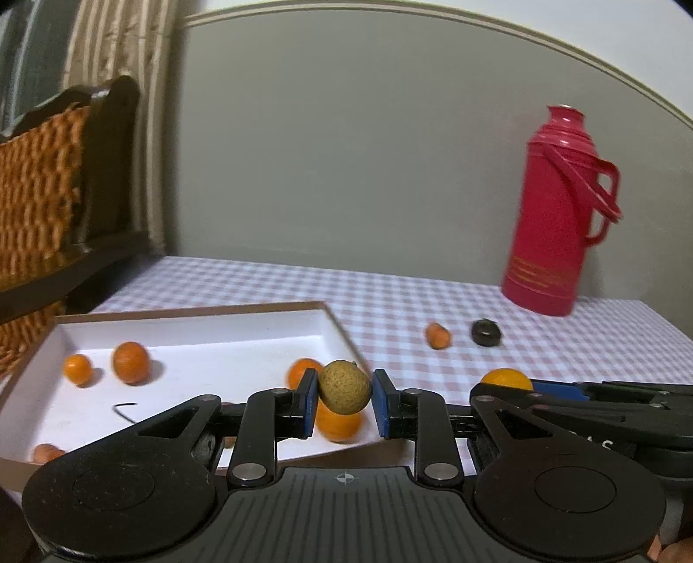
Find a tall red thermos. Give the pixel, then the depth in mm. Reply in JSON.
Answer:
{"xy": [560, 210], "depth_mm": 437}

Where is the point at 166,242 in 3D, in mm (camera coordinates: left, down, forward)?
(415, -94, 672)

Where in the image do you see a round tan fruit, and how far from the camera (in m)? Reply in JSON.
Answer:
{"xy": [344, 385], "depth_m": 0.132}

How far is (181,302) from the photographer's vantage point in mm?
437

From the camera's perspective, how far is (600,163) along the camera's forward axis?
0.397 m

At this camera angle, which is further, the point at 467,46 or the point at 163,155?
the point at 163,155

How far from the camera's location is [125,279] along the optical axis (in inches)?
20.27

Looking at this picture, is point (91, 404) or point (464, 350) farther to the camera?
point (464, 350)

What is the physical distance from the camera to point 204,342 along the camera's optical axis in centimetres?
33.6

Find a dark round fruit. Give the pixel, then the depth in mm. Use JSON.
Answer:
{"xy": [485, 332], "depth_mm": 384}

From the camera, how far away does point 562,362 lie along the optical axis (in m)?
0.355

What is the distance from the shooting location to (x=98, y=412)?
21.3 cm

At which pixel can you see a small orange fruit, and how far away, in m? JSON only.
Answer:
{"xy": [436, 336], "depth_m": 0.373}

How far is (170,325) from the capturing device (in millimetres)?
317

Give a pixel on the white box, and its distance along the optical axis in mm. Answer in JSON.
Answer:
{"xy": [205, 342], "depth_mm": 337}

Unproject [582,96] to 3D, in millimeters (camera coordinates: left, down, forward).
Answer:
(-500, -403, 475)

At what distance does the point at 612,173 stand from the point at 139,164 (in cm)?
88.6

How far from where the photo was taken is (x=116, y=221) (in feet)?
1.755

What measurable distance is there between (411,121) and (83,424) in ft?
2.134

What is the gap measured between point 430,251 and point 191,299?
1.449 ft

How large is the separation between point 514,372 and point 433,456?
14.4 centimetres

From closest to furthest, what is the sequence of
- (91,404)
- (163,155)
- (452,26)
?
(91,404) < (452,26) < (163,155)
